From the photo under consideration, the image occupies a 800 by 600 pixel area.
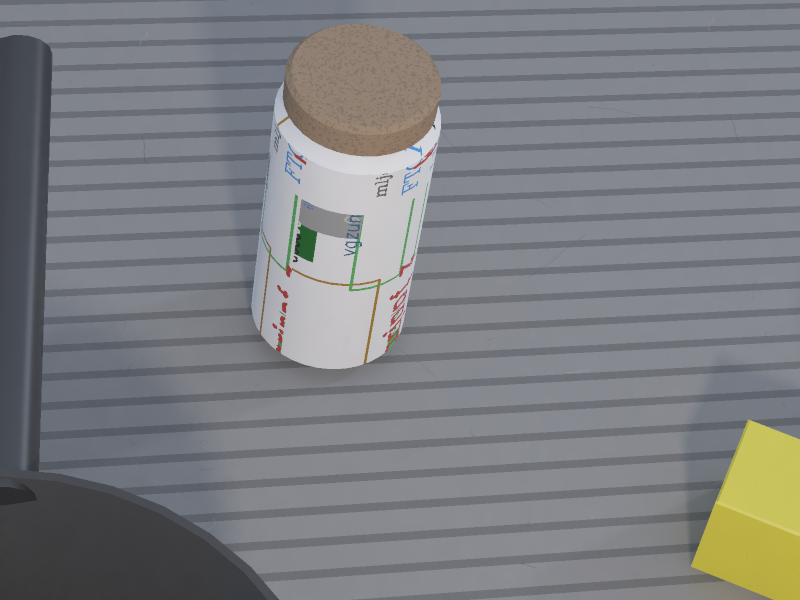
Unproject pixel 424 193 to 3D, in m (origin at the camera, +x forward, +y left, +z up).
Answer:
(0.879, -0.009, 0.039)

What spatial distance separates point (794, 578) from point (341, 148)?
0.23 meters

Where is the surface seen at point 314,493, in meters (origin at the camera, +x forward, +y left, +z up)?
(0.898, 0.032, -0.073)

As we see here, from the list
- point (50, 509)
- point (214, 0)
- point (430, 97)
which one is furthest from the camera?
point (214, 0)

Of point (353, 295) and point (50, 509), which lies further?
point (353, 295)

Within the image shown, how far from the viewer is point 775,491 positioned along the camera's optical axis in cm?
87.1

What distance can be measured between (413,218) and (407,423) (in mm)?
89

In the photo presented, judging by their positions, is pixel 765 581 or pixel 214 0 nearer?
pixel 765 581

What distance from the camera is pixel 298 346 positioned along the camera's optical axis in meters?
0.92

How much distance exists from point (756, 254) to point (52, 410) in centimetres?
30.4

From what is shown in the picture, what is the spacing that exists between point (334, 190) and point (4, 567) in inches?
7.08

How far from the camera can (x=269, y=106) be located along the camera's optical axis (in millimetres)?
1027

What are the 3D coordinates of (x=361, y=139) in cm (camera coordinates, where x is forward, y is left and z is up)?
(83.6, 1.3, 5.6)

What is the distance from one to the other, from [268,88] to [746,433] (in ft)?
0.90

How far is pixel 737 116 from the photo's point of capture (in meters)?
1.06

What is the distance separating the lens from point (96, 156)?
99.6 cm

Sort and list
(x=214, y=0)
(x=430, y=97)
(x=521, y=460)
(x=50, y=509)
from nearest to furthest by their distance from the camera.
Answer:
(x=50, y=509) → (x=430, y=97) → (x=521, y=460) → (x=214, y=0)

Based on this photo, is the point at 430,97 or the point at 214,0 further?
the point at 214,0

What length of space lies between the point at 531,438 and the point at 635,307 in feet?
0.28

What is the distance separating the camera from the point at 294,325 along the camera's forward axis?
916 mm

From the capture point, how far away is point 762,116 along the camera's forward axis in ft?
3.48

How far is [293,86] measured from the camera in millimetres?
844

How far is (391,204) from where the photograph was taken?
864 millimetres
